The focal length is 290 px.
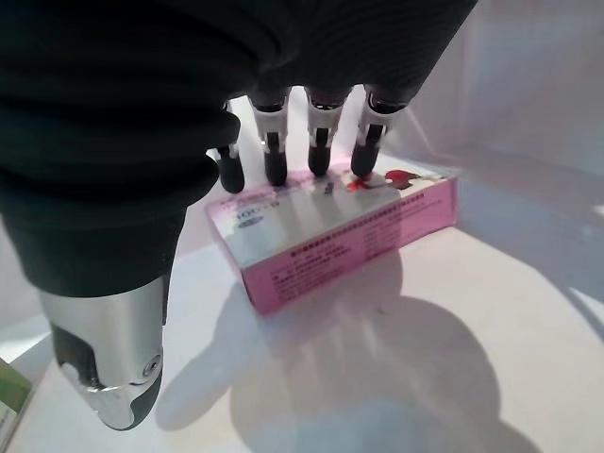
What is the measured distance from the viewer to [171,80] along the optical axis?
0.05 m

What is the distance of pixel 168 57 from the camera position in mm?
46

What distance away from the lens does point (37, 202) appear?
0.05 meters

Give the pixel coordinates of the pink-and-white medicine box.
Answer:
[340,231]

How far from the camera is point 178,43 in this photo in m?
0.04

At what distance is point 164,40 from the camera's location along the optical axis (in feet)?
0.14

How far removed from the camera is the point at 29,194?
0.150 feet
